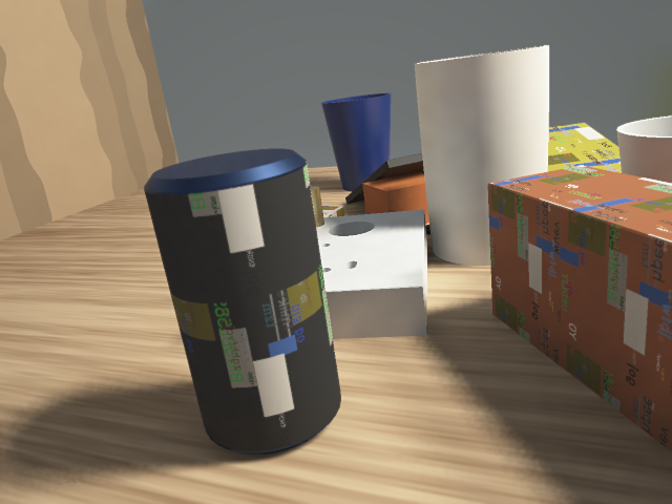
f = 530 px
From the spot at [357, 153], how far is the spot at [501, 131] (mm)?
about 314 mm
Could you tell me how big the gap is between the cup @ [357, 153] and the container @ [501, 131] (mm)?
about 207 mm
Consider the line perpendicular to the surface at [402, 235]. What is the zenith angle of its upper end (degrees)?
about 0 degrees
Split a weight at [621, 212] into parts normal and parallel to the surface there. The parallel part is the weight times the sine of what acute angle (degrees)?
about 0 degrees
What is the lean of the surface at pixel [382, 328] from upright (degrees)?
about 0 degrees
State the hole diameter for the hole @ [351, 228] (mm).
about 37 mm
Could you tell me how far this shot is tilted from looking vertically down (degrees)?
about 71 degrees
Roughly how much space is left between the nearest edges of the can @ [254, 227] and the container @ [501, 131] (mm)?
about 169 mm
